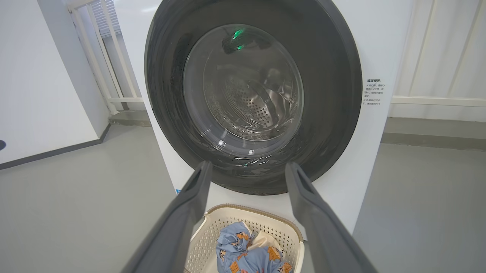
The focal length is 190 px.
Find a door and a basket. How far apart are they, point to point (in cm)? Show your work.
Door: pixel (326, 113), depth: about 33.3 cm
Basket: pixel (262, 220), depth: about 53.1 cm
Offset in the image plane: about 29.6 cm
Depth offset = 53.1 - 33.3 = 19.8 cm
Straight-line distance = sqrt(offset in the image plane^2 + depth offset^2) = sqrt(29.6^2 + 19.8^2) = 35.6 cm
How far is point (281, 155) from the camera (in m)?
0.43
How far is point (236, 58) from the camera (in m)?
0.41
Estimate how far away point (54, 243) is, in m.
0.63
